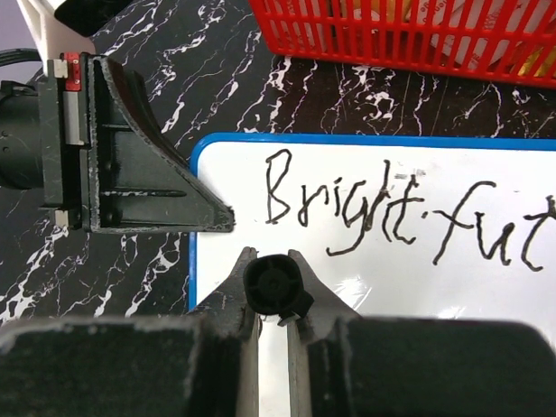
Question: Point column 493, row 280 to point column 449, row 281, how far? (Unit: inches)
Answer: 0.9 inches

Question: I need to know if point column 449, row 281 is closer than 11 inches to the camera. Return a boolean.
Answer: true

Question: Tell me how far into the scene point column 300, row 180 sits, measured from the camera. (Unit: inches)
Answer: 8.3 inches

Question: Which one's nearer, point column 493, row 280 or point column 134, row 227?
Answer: point column 493, row 280

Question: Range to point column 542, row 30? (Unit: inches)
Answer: 11.8 inches

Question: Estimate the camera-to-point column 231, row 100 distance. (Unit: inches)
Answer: 17.3 inches

